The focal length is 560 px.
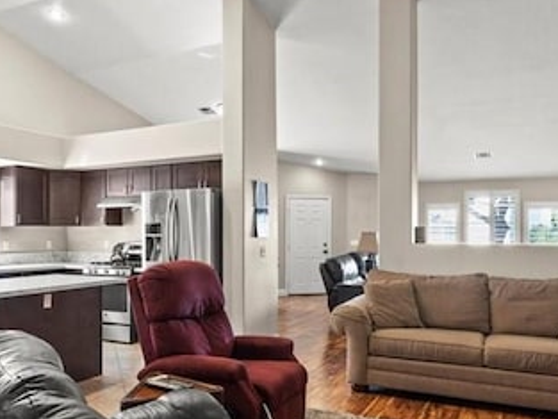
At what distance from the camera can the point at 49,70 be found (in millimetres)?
7149

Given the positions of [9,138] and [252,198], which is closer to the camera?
[252,198]

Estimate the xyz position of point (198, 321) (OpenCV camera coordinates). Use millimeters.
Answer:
(-497, 689, 3389)

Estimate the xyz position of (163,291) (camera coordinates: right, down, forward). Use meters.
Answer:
(-0.68, 0.48, 3.23)

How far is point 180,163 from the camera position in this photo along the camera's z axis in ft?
21.1

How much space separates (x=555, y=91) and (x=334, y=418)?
5.33 m

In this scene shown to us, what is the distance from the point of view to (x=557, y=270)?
15.4 feet

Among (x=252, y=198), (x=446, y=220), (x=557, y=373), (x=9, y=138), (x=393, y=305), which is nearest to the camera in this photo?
(x=557, y=373)

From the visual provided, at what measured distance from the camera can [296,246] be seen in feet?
35.7

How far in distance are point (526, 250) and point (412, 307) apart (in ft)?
3.68

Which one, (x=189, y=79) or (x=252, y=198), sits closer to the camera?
(x=252, y=198)

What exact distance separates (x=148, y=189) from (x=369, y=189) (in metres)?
6.33

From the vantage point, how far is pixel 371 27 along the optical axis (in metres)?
5.89

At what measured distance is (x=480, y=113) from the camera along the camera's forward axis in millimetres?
7820

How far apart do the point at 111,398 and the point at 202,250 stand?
1.78 meters

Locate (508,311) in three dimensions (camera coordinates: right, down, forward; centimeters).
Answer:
(171, 77, 434)

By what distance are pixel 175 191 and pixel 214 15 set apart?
6.17 ft

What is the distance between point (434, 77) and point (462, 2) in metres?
1.49

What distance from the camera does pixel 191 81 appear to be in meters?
7.27

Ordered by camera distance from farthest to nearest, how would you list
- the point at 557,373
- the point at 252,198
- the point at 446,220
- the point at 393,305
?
the point at 446,220 > the point at 252,198 > the point at 393,305 > the point at 557,373

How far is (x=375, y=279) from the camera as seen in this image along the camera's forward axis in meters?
4.69

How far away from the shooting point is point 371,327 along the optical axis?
4.38m

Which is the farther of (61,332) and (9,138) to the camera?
(9,138)
